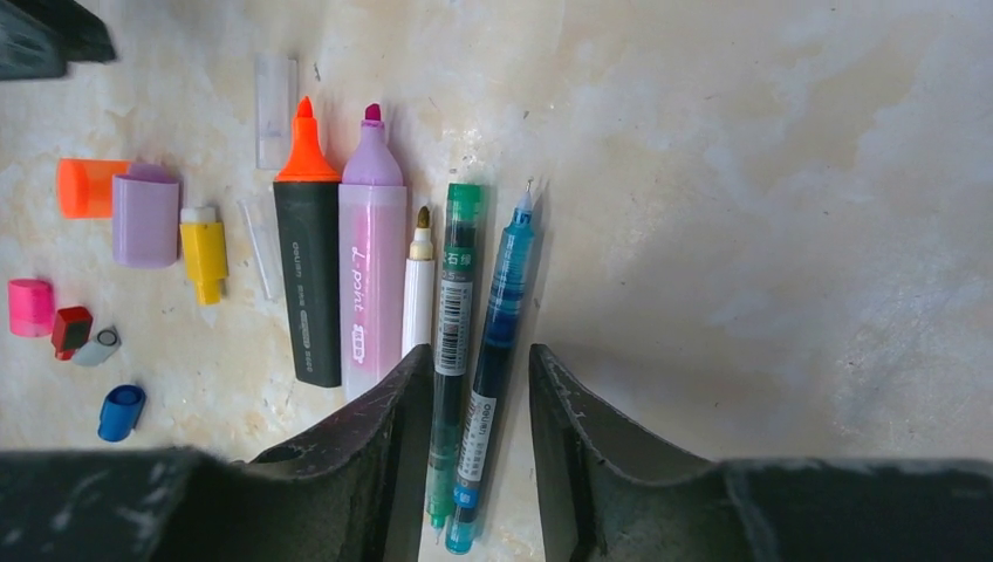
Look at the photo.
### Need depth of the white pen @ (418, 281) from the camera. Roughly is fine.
~159 mm

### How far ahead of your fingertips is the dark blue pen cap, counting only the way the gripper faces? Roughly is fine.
~43 mm

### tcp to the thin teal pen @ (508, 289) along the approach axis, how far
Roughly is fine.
~12 mm

